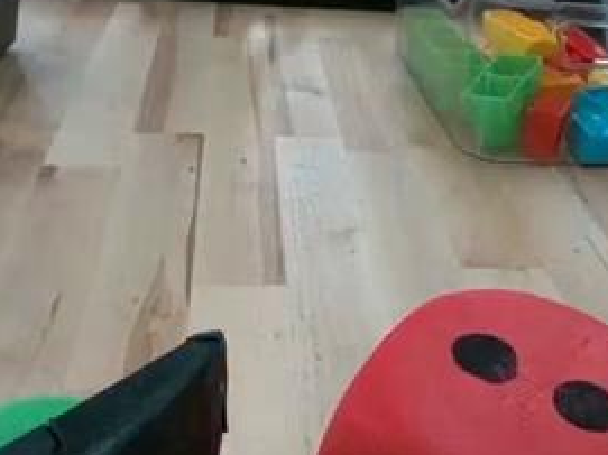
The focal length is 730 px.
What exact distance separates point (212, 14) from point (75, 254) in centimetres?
38.3

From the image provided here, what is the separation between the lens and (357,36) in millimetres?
647

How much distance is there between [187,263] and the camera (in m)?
0.350

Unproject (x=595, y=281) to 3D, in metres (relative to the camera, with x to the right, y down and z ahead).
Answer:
(0.147, 0.027, 0.354)

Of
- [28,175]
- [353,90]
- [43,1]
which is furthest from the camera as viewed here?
[43,1]

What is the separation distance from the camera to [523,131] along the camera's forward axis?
457 millimetres

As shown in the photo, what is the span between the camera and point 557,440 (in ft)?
0.535

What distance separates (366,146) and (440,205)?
0.080 meters

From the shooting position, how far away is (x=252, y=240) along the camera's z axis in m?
0.370

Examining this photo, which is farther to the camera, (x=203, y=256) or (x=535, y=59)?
(x=535, y=59)

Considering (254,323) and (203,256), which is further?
(203,256)

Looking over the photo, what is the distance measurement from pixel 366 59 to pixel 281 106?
125mm

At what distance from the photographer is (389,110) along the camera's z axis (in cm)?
51.5

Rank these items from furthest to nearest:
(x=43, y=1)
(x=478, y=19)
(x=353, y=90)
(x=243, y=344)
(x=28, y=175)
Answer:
(x=43, y=1) > (x=353, y=90) > (x=478, y=19) > (x=28, y=175) > (x=243, y=344)

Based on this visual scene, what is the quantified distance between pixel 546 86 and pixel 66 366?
32.4 cm

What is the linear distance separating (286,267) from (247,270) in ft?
0.060

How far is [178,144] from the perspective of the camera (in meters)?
0.454

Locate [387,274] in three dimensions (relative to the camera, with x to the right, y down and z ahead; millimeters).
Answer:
(41, 23, 351)

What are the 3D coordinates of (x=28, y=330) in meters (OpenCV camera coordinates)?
(-0.112, 0.042, 0.306)

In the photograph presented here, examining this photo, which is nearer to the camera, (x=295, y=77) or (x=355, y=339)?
(x=355, y=339)

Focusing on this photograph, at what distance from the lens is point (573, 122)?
0.456 metres

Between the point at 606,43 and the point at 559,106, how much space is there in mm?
49

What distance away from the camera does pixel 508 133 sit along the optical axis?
45.7 centimetres
